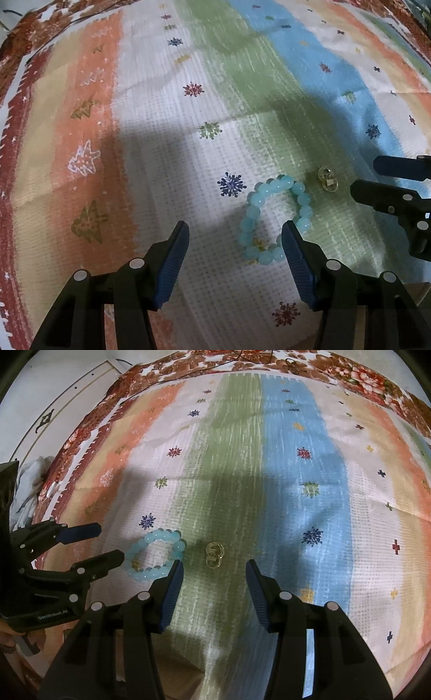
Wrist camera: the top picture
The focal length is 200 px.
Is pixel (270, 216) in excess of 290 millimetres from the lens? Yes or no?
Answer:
No.
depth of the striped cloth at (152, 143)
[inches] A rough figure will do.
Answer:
7 inches.
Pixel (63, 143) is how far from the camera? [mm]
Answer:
185 millimetres.
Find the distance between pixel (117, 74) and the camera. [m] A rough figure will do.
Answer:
0.22 metres.
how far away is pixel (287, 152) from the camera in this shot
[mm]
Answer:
183 millimetres.
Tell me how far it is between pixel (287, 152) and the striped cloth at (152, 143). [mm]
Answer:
129 millimetres.
